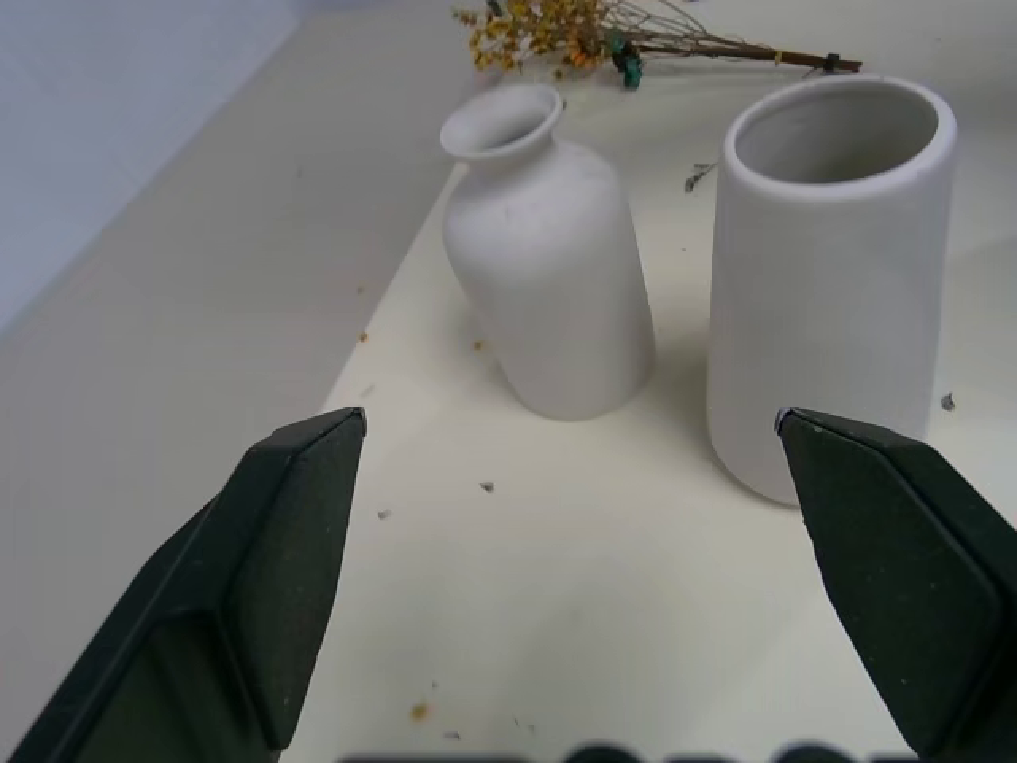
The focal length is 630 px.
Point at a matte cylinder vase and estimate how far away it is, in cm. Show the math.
Pixel: (860, 313)
Endpoints: (713, 279), (939, 299)
Size in the image = sqrt((939 - 713)**2 + (299 - 279)**2) = 227 px
Real size ~ 6.0 cm
Depth = focal length * real size / size in the image = 630 * 6.0 / 227 = 16.7 cm
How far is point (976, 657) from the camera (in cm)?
6.1
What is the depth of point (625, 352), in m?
0.258
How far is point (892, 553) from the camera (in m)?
0.074
